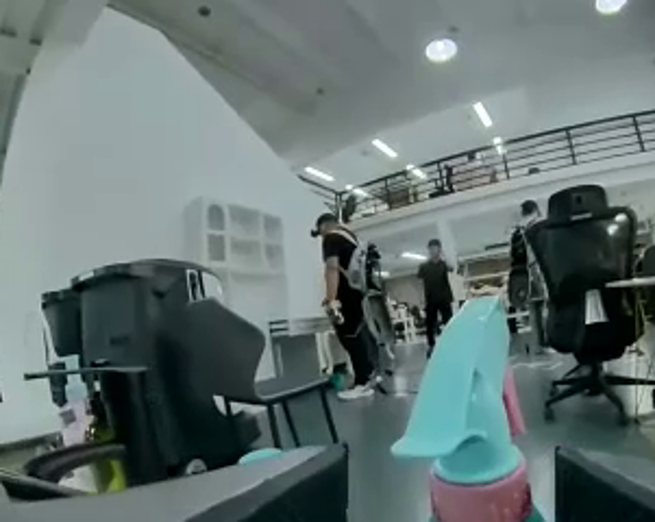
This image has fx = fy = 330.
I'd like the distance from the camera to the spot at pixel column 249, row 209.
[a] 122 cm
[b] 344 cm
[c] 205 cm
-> b
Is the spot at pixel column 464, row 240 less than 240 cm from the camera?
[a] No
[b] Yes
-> a
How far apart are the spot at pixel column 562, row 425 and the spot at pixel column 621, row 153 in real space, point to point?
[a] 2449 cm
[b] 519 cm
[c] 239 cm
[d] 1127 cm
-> b
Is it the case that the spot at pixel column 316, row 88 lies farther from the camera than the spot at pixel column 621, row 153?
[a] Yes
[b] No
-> a
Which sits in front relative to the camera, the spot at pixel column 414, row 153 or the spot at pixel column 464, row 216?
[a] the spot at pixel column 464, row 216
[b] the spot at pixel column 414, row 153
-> a
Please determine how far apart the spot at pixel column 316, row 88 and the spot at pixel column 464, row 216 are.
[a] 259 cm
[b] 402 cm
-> b
